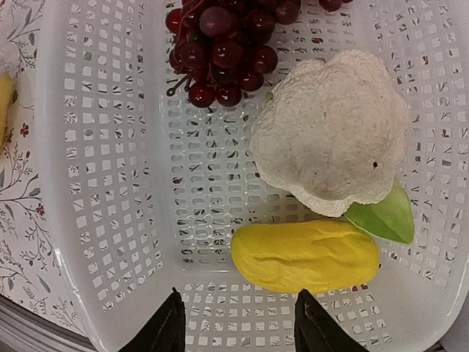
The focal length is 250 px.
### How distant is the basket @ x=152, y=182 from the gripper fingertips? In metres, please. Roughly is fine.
roughly 0.14 metres

